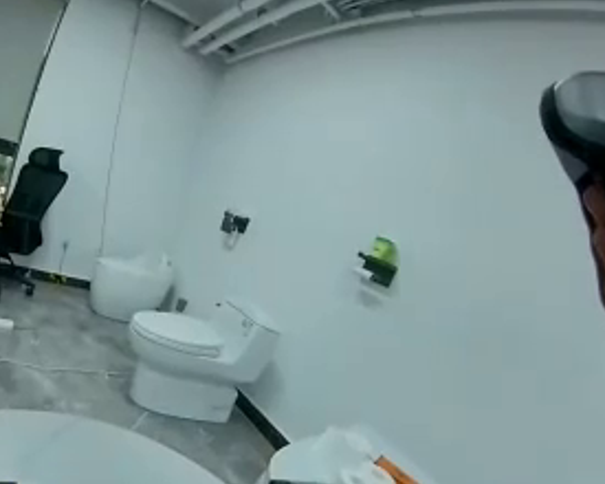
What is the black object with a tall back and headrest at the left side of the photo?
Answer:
It is a black office chair.
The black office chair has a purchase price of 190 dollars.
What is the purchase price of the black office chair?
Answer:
190 dollars
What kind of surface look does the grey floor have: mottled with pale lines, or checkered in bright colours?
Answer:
Mottled grey with pale lines
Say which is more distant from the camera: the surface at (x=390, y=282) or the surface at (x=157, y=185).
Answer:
surface at (x=157, y=185)
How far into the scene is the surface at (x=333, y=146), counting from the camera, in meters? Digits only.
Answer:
2.10
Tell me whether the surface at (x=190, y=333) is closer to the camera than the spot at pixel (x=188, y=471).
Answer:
No.
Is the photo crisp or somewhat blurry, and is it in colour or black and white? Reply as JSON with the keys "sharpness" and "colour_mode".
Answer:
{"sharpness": "somewhat blurry", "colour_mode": "colour"}
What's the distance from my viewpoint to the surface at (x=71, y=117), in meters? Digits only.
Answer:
2.32
